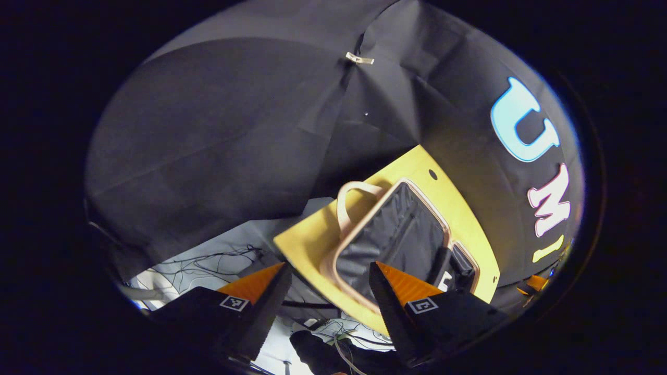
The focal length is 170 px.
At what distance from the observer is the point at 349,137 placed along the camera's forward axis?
67.8 cm

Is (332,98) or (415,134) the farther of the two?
(415,134)

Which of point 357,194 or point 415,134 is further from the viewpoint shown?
point 415,134

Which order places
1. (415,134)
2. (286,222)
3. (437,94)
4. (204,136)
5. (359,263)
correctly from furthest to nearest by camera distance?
(286,222)
(415,134)
(437,94)
(204,136)
(359,263)

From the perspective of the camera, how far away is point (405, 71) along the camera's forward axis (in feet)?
1.412

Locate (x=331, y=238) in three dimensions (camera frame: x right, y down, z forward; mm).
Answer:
(-10, 94, 281)

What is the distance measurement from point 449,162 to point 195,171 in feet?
3.160

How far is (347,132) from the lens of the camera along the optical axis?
25.54 inches

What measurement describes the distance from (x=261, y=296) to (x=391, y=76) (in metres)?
0.701

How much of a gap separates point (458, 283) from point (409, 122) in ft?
2.347

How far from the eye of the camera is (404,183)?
356 mm

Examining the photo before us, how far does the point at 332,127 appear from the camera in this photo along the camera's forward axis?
59.5 centimetres

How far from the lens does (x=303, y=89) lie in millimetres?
409

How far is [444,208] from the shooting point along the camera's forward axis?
1.754ft

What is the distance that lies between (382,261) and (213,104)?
1.732 feet

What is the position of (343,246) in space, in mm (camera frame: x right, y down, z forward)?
(8, 84, 213)

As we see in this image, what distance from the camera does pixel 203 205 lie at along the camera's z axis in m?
0.524

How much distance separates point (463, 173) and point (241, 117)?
0.846 metres

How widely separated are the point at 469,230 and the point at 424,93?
0.687m

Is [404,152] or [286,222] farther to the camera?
[286,222]

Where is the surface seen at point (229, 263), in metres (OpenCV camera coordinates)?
(-0.582, 0.448, 0.693)

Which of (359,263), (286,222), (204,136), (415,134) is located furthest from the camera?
(286,222)

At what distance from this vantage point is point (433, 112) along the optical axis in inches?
20.38
